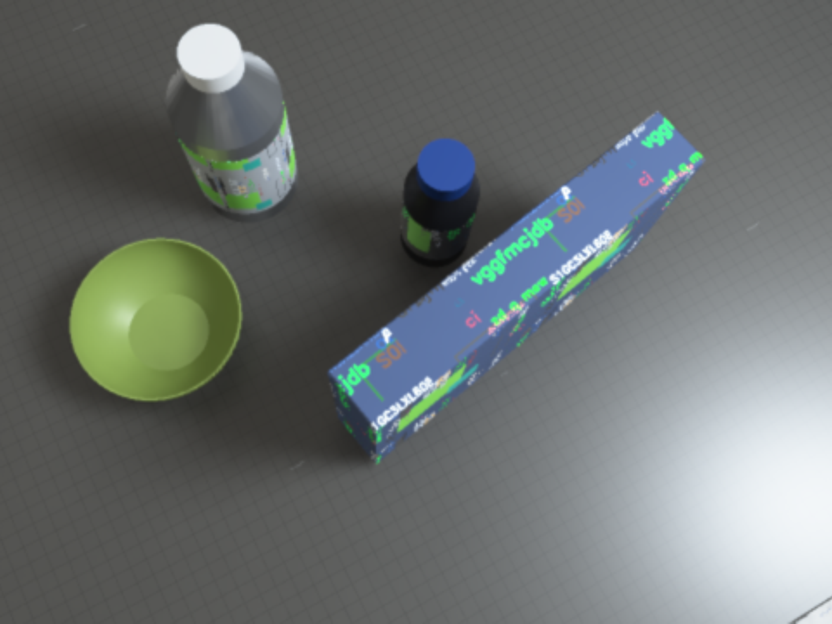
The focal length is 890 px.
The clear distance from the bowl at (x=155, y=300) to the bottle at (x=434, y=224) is 10.4 cm.
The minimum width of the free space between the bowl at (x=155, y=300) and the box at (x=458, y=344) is 6.7 cm.
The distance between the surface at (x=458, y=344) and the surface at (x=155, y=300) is 22.1 cm.
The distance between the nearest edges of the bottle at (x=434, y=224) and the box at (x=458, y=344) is 3.1 cm.
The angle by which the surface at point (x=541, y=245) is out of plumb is 90 deg.
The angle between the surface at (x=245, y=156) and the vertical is 0 deg.
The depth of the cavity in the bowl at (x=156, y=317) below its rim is 3.2 cm.
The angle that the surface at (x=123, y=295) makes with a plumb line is 47 deg.
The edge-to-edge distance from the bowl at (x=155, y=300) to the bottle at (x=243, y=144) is 3.3 cm.
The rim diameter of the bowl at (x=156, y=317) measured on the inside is 9.3 cm.
